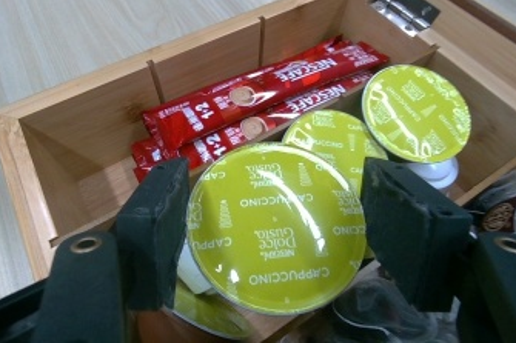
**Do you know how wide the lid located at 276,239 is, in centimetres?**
Close to 4.6 centimetres.

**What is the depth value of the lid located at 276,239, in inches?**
Close to 3.4 inches.

